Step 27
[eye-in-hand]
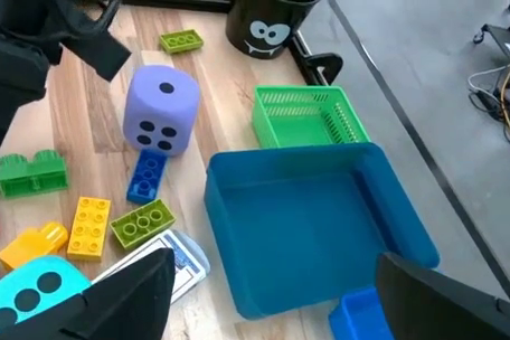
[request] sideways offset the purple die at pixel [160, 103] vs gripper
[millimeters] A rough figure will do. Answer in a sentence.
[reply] Taken left-right from the claw, the purple die at pixel [160, 103] is located 102 millimetres to the left.
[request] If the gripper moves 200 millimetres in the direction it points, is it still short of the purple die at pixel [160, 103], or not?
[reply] yes
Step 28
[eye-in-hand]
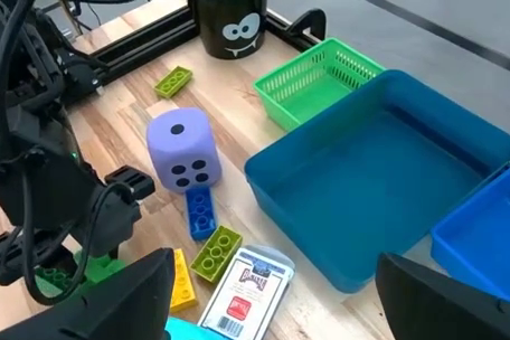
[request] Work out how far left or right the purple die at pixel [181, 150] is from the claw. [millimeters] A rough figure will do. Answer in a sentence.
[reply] The sideways correction needed to align the end effector with the purple die at pixel [181, 150] is 82 millimetres to the left.
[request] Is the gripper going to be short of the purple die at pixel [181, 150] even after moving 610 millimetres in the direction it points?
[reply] no
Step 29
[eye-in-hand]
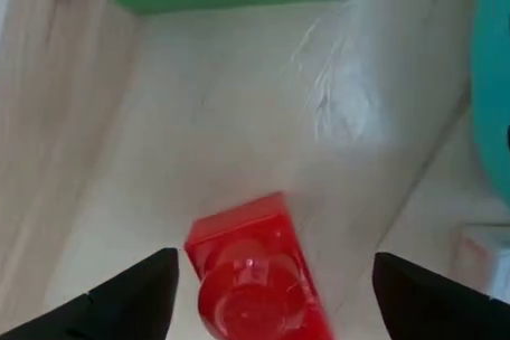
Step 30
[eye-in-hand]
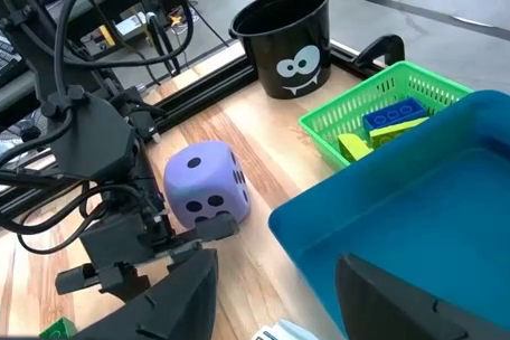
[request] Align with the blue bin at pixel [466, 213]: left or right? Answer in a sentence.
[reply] Relative to the end effector, the blue bin at pixel [466, 213] falls on the right.
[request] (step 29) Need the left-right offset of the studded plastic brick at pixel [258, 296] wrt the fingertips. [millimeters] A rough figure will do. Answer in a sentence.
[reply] Seen from the wrist camera, the studded plastic brick at pixel [258, 296] is offset from the fingertips by 6 millimetres to the left.
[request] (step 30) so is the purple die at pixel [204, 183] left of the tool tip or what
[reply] yes
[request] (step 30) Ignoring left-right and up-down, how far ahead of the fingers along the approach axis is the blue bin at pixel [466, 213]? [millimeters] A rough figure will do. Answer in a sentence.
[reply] Counting only the direction the gripper points, the blue bin at pixel [466, 213] is ahead of the jaw tips by 221 millimetres.
